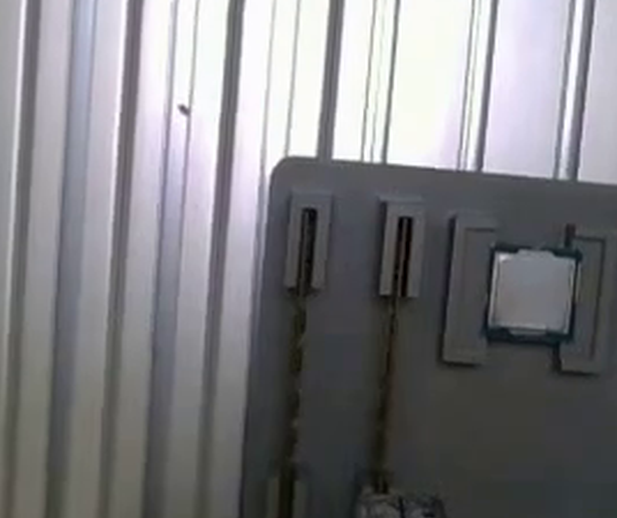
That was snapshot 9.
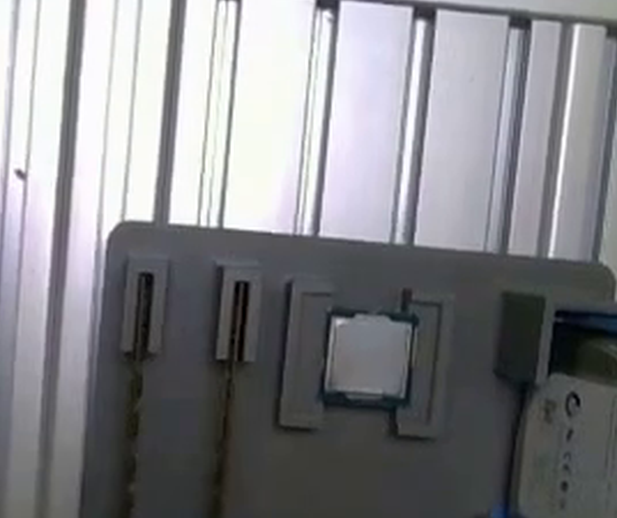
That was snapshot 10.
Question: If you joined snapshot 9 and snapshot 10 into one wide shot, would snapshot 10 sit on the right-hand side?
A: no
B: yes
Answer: B

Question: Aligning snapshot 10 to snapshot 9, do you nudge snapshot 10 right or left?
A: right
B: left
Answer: A

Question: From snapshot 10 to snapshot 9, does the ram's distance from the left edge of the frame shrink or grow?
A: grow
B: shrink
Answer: A

